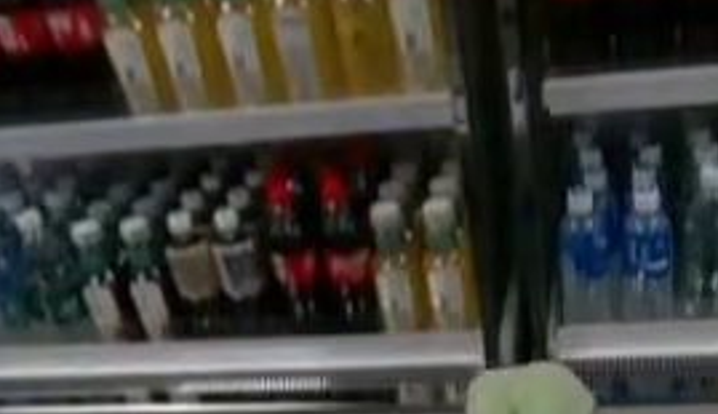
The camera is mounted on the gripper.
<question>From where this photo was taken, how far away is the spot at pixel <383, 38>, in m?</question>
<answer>1.091 metres</answer>
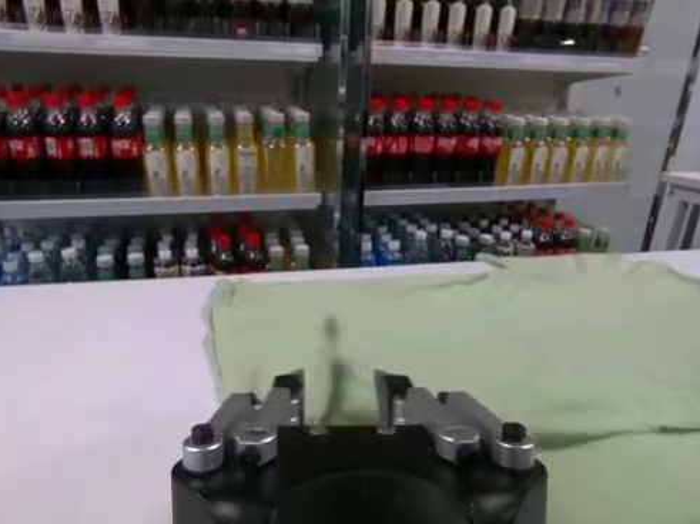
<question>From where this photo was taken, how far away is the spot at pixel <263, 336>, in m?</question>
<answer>0.376 metres</answer>
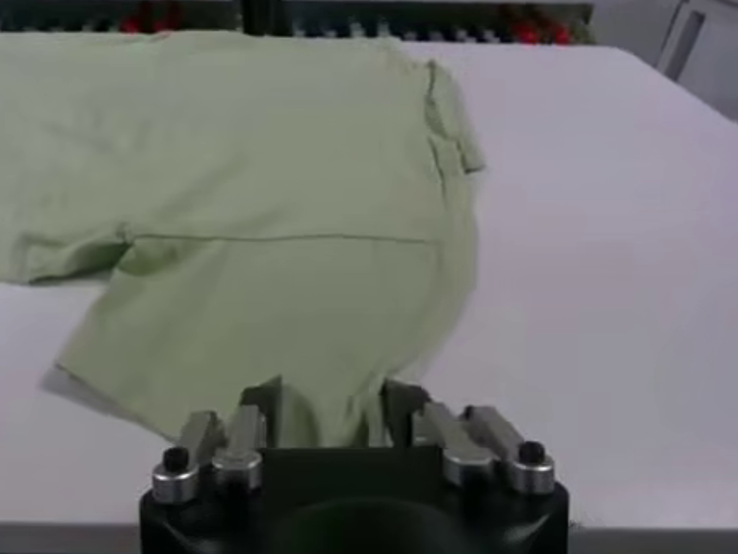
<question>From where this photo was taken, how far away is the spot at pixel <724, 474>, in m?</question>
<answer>0.273 metres</answer>
